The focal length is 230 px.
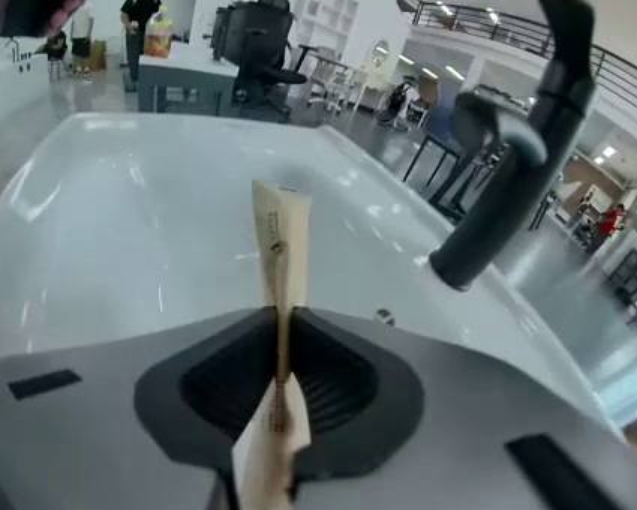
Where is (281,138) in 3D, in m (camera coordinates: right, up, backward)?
(-0.050, 0.158, -0.277)

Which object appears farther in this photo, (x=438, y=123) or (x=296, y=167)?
(x=438, y=123)

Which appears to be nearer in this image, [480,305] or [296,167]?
[480,305]

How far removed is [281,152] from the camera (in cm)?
25.9

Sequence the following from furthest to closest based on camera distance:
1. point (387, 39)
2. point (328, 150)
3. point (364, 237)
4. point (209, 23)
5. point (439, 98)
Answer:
point (387, 39)
point (209, 23)
point (439, 98)
point (328, 150)
point (364, 237)

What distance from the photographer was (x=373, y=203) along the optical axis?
25.3cm

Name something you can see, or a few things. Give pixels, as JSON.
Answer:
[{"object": "thin flat beige paper packet", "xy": [281, 255]}, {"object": "tall black tap", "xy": [529, 150]}]

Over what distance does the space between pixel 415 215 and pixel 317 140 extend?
183 mm

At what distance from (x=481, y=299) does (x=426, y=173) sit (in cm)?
229.2

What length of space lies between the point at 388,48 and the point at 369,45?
23.21 inches

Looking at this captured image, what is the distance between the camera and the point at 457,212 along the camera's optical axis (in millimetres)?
1508

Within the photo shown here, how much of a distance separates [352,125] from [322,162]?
9.577 feet

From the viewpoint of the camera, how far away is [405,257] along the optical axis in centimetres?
20.7

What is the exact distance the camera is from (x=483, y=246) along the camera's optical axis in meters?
0.166

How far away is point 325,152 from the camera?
0.986 feet

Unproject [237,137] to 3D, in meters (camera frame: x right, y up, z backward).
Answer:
(-0.100, 0.144, -0.242)

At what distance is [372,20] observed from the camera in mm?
2720

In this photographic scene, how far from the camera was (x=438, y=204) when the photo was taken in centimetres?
146.8
